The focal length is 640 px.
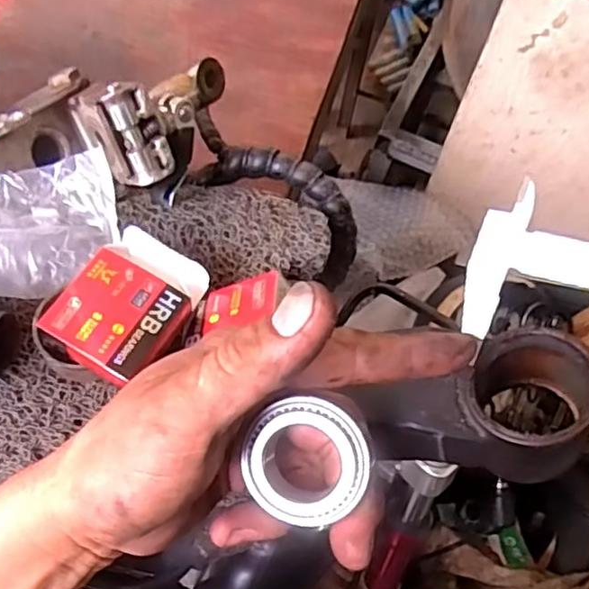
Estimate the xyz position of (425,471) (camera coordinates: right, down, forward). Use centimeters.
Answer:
(10.3, 14.3, 49.7)

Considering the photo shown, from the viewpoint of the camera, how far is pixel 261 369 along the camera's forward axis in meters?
0.20

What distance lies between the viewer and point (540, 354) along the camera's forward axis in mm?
287

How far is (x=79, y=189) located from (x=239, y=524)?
217 millimetres

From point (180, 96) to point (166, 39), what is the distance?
34.5cm

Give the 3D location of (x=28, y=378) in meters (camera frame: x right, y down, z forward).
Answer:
(-0.145, 0.046, 0.332)

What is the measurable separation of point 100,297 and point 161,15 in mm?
483

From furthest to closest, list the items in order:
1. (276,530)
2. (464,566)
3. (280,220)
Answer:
1. (464,566)
2. (280,220)
3. (276,530)

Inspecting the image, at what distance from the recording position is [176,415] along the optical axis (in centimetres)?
19.7

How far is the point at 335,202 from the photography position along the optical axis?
437mm

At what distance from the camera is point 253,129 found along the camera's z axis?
2.102 feet

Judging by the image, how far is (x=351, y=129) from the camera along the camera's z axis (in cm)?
114.4

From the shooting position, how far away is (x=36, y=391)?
1.078 ft

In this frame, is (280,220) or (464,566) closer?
(280,220)

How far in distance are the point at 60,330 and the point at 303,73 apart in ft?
1.50

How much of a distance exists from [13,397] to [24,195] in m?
0.12

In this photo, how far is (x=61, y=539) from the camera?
224mm

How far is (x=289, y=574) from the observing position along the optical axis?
53.8 cm

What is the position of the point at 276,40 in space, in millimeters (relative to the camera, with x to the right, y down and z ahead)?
(-22, -247, 704)

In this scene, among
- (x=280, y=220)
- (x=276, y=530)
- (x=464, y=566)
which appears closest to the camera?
(x=276, y=530)

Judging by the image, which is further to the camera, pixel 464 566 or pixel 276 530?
pixel 464 566

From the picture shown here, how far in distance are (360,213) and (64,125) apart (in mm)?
475
